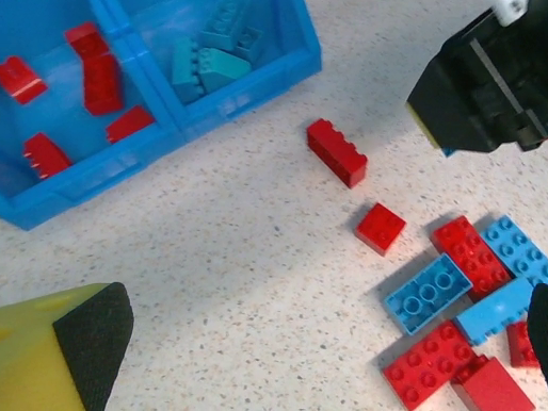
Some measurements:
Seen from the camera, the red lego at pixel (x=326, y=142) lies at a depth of 377 millimetres.
